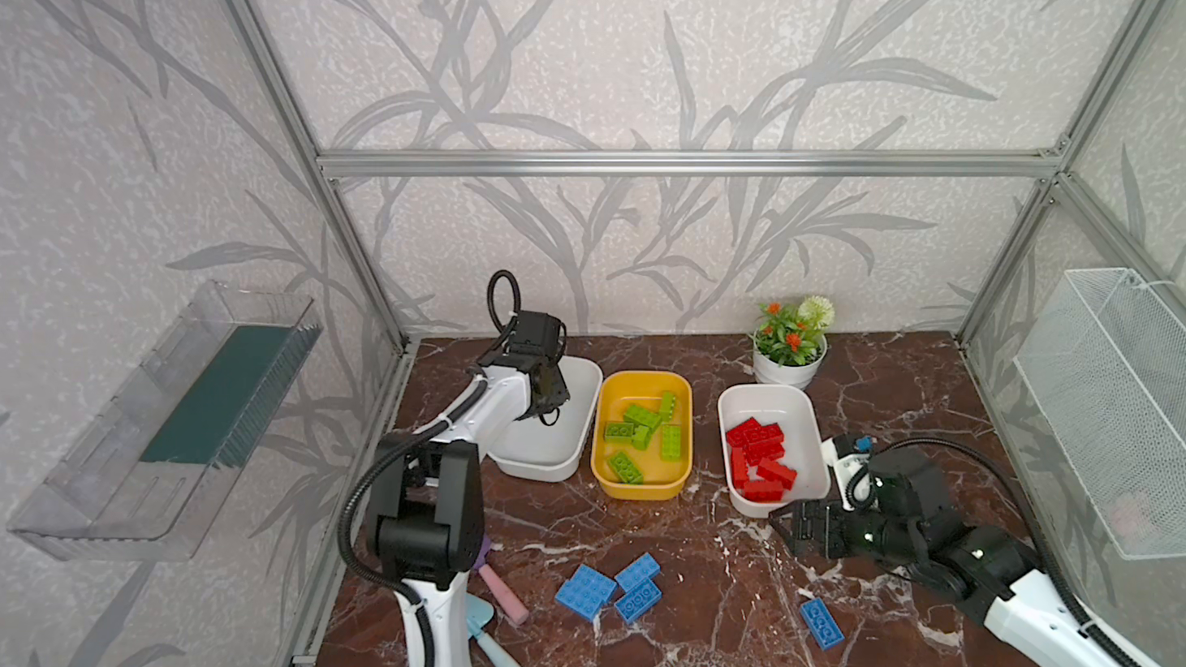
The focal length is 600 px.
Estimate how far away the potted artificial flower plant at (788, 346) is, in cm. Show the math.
True size ≈ 14.3 cm
Edge pixels: (780, 385), (797, 307)
Size in pixels = √((797 - 780)² + (385 - 307)²) = 80 px
Distance = focal length · true size / size in pixels = 600 · 14.3 / 80 = 107.2 cm
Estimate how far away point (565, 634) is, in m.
0.86
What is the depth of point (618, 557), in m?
0.93
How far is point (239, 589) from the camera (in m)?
0.82
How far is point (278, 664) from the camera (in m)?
0.88
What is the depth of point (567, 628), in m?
0.86
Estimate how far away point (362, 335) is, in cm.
115.1
